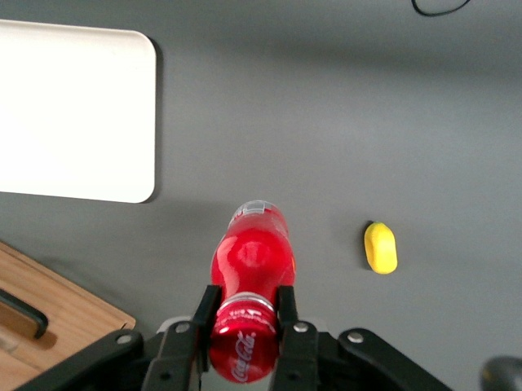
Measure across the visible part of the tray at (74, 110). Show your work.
True size ≈ 27.0 cm
Edge pixels: (76, 197), (78, 27)
Apparent size = sqrt((78 - 76)^2 + (197 - 27)^2) = 170 px
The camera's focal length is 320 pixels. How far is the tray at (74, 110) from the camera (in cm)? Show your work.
Depth = focal length * true size / apparent size = 320 * 27.0 / 170 = 50.8 cm
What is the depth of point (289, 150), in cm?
51.4
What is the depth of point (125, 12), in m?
0.475
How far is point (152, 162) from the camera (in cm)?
51.8
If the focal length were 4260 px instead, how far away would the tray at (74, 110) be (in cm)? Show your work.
Depth = focal length * true size / apparent size = 4260 * 27.0 / 170 = 676.6 cm
